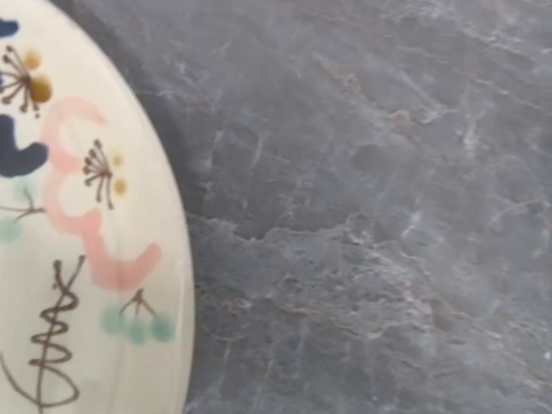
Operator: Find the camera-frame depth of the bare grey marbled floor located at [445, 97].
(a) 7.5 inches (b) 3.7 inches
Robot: (a) 7.5 inches
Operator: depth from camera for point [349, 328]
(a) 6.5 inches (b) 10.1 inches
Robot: (a) 6.5 inches
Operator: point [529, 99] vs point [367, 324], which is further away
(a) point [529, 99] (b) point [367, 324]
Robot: (a) point [529, 99]
